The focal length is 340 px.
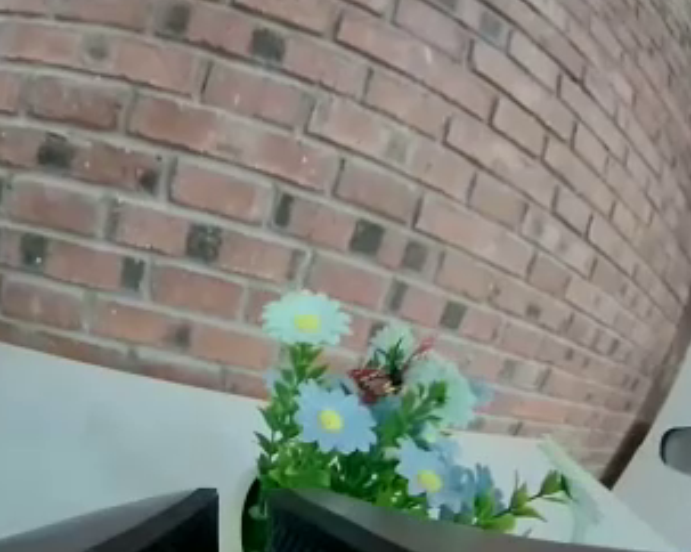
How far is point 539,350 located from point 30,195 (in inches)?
32.14

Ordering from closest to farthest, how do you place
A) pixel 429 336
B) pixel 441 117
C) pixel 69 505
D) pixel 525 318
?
pixel 69 505, pixel 441 117, pixel 429 336, pixel 525 318

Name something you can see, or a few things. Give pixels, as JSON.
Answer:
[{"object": "flowers", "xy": [375, 427]}]

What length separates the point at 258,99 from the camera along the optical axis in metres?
0.357

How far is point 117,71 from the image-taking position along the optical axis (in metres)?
0.288

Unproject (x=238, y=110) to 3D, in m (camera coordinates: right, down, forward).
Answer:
(-0.106, -0.183, 0.351)

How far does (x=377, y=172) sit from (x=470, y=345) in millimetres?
309

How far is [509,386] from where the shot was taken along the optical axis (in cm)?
62.8

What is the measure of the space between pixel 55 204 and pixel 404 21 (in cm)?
46.8

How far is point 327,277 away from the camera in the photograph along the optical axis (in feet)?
1.423

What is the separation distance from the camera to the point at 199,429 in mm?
301

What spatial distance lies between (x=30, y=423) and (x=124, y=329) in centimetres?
16.3

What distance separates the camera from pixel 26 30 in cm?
23.2

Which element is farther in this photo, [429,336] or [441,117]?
[429,336]

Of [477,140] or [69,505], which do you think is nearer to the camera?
[69,505]

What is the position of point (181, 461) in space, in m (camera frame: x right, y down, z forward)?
(-0.134, 0.161, 0.246)

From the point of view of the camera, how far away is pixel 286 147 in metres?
0.380

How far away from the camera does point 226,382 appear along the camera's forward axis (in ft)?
1.341
